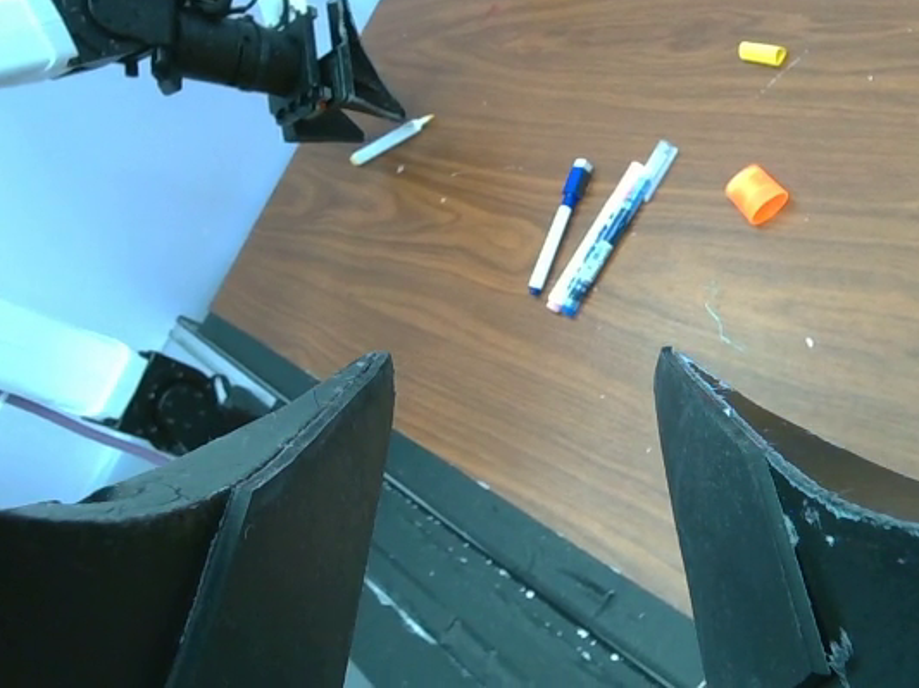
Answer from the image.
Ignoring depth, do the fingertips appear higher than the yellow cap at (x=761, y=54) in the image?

No.

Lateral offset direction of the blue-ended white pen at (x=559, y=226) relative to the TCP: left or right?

Compared with the jaws, the blue-ended white pen at (x=559, y=226) is off to the right.

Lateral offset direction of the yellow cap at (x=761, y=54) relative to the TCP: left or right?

Compared with the jaws, the yellow cap at (x=761, y=54) is off to the right.

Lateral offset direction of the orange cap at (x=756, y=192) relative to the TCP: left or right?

Compared with the jaws, the orange cap at (x=756, y=192) is off to the right.

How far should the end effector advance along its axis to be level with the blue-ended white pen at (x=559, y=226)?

The fingertips would come level with the blue-ended white pen at (x=559, y=226) after a forward move of 27.7 centimeters.

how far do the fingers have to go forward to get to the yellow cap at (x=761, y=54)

Measured along the approach axis, the fingertips are short of the yellow cap at (x=761, y=54) by 33.7 centimeters.

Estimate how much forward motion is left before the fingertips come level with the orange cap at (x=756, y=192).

Along the gripper's pointing direction, the orange cap at (x=756, y=192) lies ahead of the fingertips by 22.7 centimeters.

